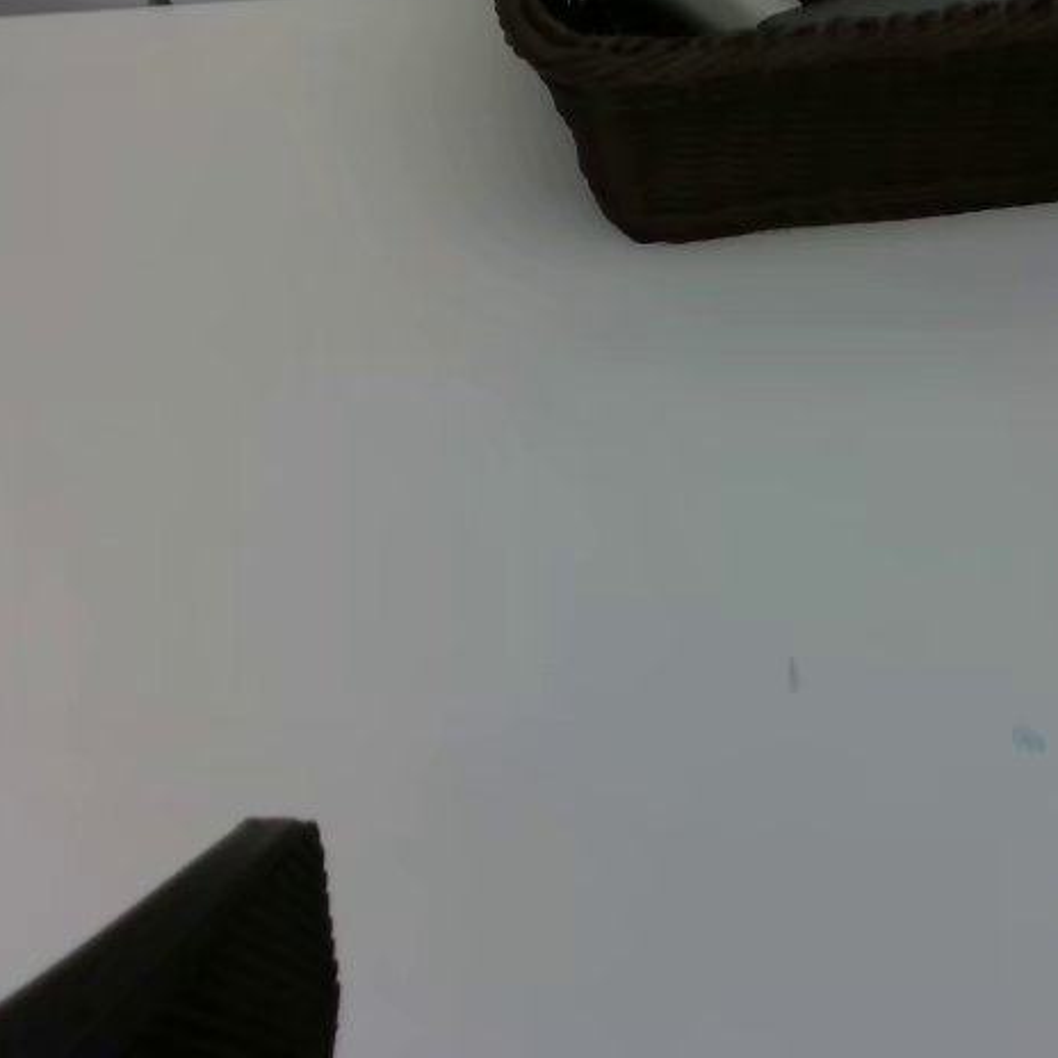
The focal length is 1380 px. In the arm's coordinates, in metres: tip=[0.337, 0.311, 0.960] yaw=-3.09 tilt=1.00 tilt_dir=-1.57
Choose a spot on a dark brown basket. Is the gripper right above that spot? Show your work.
Dark brown basket: pixel (956, 110)
Spot straight below the gripper: below the picture
Offset right in the picture ≈ 0.098 m
Offset up in the picture ≈ 0.359 m
Picture right, in the arm's axes = (cos(yaw), sin(yaw)) = (cos(-3.09), sin(-3.09)) = (-0.999, -0.052)
Picture up, in the arm's axes = (-sin(yaw), cos(yaw)) = (0.052, -0.999)
Move = offset right · picture right + offset up · picture up = 0.098 · (-0.999, -0.052) + 0.359 · (0.052, -0.999) = (-0.079, -0.364) m
Target = tip + move = (0.337, 0.311) + (-0.079, -0.364) = (0.258, -0.053) m
Length of the move = √((-0.079)² + (-0.364)²) = 0.372 m
Lined up (within 0.02 m)? 0.372 ≥ 0.02, so no
